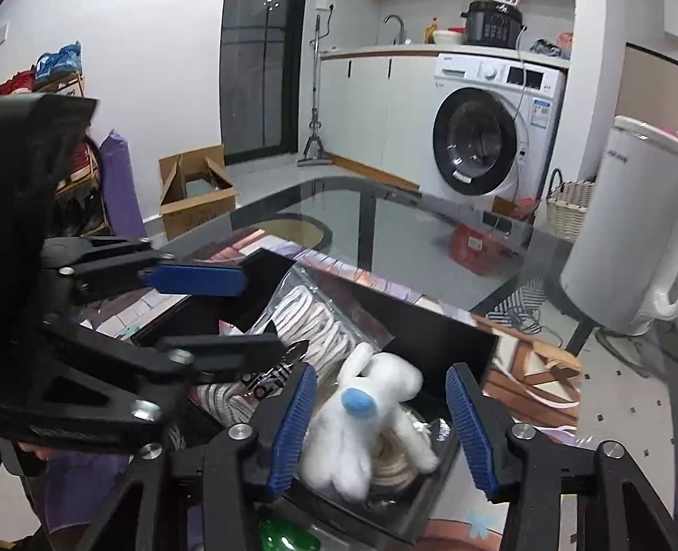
How far from the camera would you say point (432, 80) is? [cm] 135.6 cm.
How far off is point (198, 206) from whoever took this picture? [cm] 114.7 cm.
Of point (356, 376) and point (530, 525), which sits deeper in the scene? Point (356, 376).
What's the camera depth reading for point (548, 348)? [cm] 23.9 cm.
What is the Euclidean distance between point (356, 376) and point (548, 348)? [cm] 19.5 cm.
what is distance of point (166, 265) to the camera
[cm] 15.4 cm.
In this picture, how far from the camera is point (231, 391)? [cm] 15.3 cm.
So how far is point (166, 265) from point (432, 80)? [cm] 165.5 cm.
